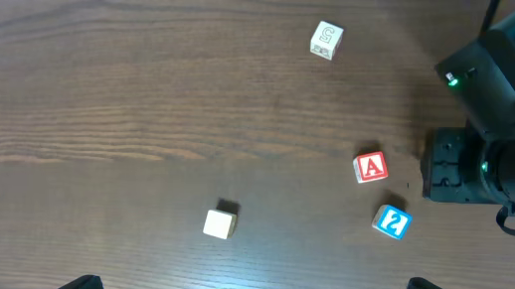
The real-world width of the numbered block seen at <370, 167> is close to 1.4 inches.
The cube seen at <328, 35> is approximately 1.3 inches in width.
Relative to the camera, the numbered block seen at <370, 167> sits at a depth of 14.7 inches.
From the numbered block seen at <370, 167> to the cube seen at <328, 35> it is 6.6 inches.
